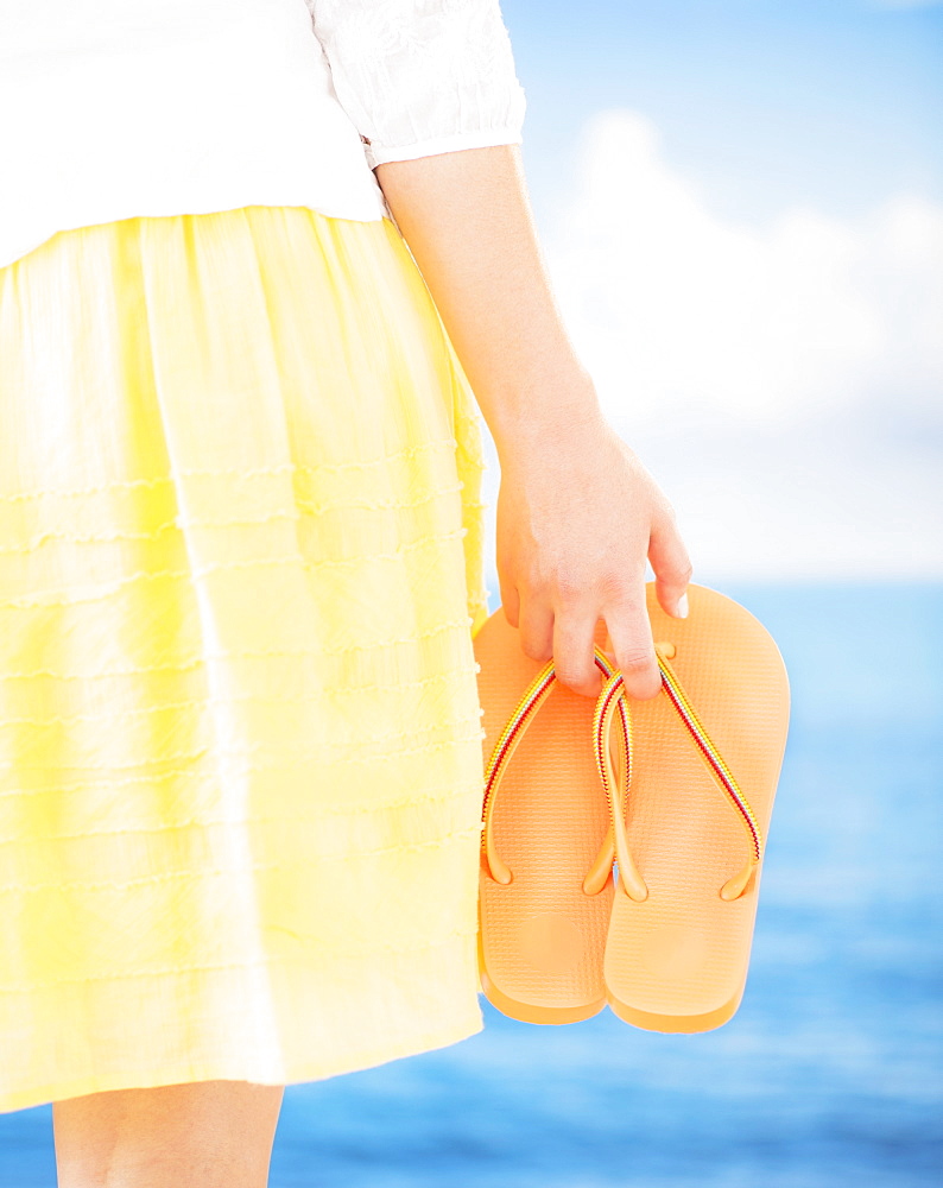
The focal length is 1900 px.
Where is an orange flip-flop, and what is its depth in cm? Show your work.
Position in the image: (690, 811)
Opposite edges: (669, 1029), (715, 591)
Span in the image = sqrt((715 - 669)**2 + (1029 - 591)**2) = 440 px
Physical span ~ 25.1 cm
Distance = focal length * physical span / span in the image = 1900 * 25.1 / 440 = 108.4 cm
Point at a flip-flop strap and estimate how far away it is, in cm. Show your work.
Position in the image: (706, 753)
Opposite edges: (620, 673), (727, 898)
Span in the image = sqrt((727 - 620)**2 + (898 - 673)**2) = 249 px
Physical span ~ 13.9 cm
Distance = focal length * physical span / span in the image = 1900 * 13.9 / 249 = 106.1 cm
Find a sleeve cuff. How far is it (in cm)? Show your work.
Position in the image: (442, 145)
Opposite edges: (367, 156), (520, 133)
Span in the image = sqrt((520 - 367)**2 + (156 - 133)**2) = 155 px
Physical span ~ 7.6 cm
Distance = focal length * physical span / span in the image = 1900 * 7.6 / 155 = 93.2 cm
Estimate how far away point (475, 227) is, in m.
0.930
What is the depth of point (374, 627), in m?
0.881
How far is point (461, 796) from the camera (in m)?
0.903
